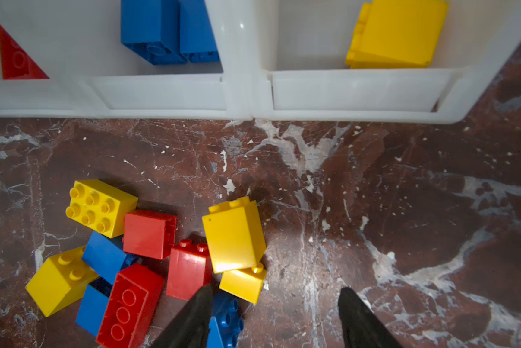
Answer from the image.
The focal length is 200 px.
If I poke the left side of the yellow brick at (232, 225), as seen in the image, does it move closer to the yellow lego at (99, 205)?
no
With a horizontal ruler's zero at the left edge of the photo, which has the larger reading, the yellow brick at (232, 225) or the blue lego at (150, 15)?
the yellow brick
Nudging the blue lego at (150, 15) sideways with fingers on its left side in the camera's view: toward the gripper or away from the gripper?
toward the gripper
